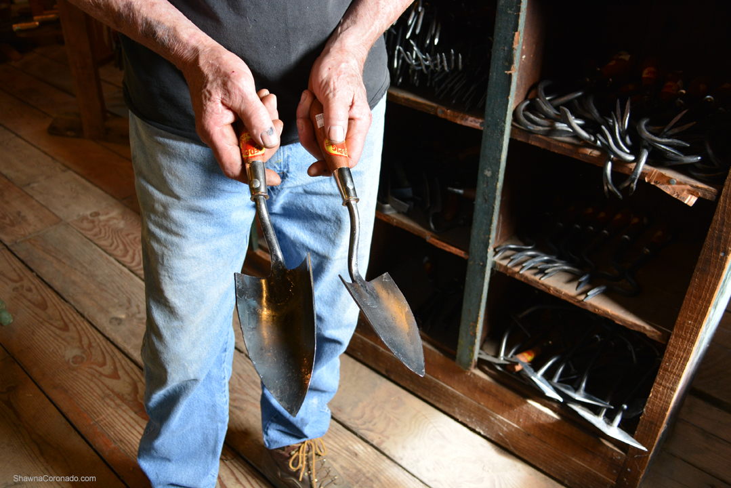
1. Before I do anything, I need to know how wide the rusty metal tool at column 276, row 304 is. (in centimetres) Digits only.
7.8
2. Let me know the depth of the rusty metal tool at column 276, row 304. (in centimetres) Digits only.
84.9
